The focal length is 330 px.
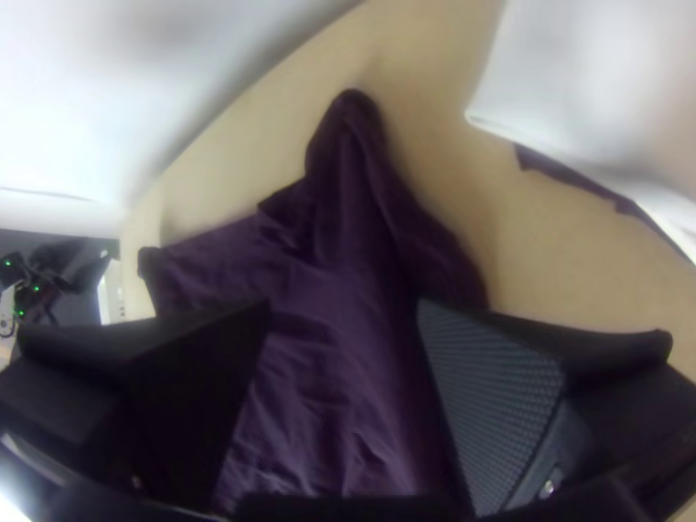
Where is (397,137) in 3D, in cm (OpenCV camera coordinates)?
(3.7, -9.1, 23.4)

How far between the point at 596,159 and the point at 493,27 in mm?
184

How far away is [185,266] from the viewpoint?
0.420m

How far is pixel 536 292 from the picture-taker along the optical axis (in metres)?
0.178

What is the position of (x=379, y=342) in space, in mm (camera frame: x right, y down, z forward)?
(21, 55, 220)

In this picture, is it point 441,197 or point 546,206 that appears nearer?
point 546,206

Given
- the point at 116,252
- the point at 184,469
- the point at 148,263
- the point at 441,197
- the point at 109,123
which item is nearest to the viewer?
the point at 184,469

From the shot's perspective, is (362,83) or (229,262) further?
(229,262)

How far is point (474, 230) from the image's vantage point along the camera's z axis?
20.2 cm

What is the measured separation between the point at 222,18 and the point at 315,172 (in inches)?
13.84

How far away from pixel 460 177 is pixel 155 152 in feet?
2.710

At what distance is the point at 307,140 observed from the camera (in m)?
0.289

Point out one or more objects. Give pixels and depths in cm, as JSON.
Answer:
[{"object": "shirt", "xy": [317, 386], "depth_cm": 28.0}]

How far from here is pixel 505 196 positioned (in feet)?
0.619

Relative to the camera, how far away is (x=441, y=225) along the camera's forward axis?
0.706 feet

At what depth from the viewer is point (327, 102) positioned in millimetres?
276

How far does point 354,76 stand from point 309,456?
35.8 cm

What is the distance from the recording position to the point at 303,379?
0.950 ft
